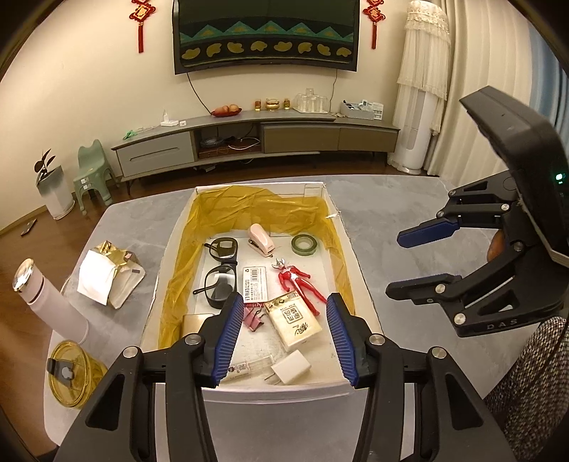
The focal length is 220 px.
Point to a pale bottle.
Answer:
(53, 305)

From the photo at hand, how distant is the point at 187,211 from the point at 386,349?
317 mm

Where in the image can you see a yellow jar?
[71, 372]

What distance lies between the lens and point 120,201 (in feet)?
4.51

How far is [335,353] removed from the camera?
0.873 ft

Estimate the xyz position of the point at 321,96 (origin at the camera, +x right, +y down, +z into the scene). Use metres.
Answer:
(0.290, -1.132, 1.428)

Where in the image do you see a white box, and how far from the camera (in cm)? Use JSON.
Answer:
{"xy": [353, 264], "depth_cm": 24.3}

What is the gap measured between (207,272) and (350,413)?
31.1 cm

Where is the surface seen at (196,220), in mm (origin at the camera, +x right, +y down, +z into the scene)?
(-149, -34, 350)

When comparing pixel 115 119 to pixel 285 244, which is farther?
pixel 115 119

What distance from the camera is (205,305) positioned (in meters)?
0.31

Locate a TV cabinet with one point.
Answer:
[256, 139]

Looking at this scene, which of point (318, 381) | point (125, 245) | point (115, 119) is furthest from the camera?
point (115, 119)

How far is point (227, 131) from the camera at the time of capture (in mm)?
1584

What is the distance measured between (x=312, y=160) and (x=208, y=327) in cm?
183.6

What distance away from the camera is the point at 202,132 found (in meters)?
1.53

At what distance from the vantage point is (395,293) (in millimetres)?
147

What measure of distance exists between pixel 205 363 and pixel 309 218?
35.5 centimetres

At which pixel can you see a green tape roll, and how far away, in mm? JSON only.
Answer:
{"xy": [304, 245], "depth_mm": 417}

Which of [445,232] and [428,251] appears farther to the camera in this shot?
[428,251]

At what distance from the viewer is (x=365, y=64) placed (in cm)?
136.0

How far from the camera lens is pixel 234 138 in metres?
1.55

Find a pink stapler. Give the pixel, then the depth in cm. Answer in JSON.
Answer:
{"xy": [260, 240], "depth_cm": 37.9}
